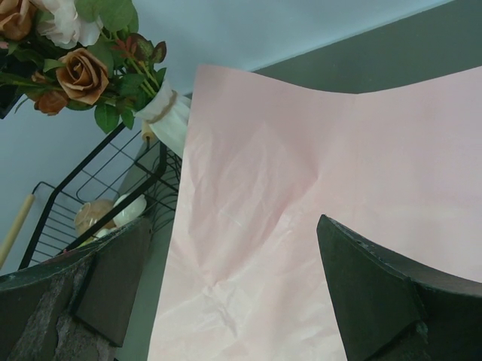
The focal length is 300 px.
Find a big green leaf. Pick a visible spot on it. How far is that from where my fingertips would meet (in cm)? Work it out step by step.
Where the fingertips would meet: pixel (233, 223), depth: about 14.9 cm
Big green leaf: pixel (106, 113), depth: about 37.1 cm
Forward = object depth - fingertip depth = 37.1 - 14.9 = 22.2 cm
Right of the fingertips: about -16.6 cm
Down from the fingertips: about -10.9 cm
Straight-line distance = sqrt(forward^2 + right^2 + down^2) = sqrt(22.2^2 + (-16.6)^2 + (-10.9)^2) = 29.8 cm
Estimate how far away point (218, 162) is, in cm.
43.5
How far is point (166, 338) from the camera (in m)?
0.42
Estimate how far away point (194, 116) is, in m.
0.42
